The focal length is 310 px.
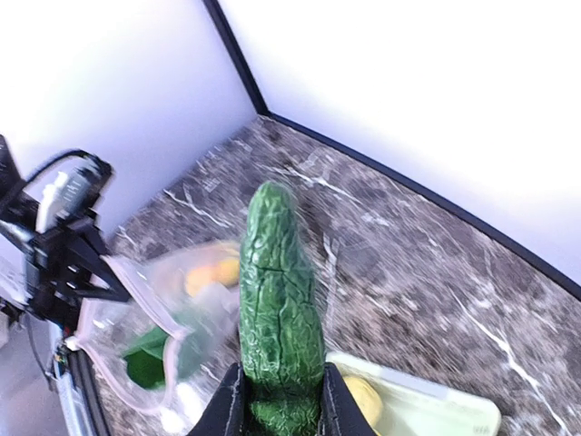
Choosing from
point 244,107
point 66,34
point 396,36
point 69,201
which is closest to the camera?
point 69,201

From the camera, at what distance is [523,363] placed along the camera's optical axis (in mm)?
292

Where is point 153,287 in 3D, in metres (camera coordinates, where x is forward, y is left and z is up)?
(0.262, 0.116, -0.063)

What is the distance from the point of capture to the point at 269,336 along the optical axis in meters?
0.075

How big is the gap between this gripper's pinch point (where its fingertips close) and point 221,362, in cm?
40.6

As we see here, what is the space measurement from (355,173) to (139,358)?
0.499 meters

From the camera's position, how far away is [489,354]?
0.321 m

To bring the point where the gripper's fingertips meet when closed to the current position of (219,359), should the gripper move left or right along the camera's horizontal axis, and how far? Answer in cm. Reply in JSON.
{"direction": "left", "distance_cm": 10.0}

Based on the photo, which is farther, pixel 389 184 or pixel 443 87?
pixel 389 184

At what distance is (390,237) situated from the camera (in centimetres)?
48.9

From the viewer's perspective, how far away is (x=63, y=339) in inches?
22.82

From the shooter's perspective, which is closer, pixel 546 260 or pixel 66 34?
pixel 546 260

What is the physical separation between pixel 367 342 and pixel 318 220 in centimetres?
24.1

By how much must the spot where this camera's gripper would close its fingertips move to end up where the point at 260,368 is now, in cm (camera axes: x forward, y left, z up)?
(-1.9, 0.6, 1.3)

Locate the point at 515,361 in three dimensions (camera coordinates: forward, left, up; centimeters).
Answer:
(30.0, -30.7, -18.8)

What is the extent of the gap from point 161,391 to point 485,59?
50.9cm

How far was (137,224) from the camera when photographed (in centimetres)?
74.9

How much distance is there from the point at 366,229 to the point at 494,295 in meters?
0.238

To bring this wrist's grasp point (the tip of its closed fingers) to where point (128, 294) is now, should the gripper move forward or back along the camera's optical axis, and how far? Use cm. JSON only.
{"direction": "forward", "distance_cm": 16.5}

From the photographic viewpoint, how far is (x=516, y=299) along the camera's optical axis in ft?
1.138

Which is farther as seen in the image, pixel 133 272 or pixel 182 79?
pixel 182 79

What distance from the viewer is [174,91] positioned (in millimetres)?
744

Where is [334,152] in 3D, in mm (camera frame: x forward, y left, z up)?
(663, -115, 145)

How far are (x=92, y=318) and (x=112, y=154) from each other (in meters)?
0.594

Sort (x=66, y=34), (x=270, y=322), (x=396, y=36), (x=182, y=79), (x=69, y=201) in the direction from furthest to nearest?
(x=182, y=79) > (x=66, y=34) > (x=396, y=36) > (x=69, y=201) > (x=270, y=322)

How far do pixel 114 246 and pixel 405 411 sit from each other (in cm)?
74.1

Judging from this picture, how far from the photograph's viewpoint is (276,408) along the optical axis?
0.226ft
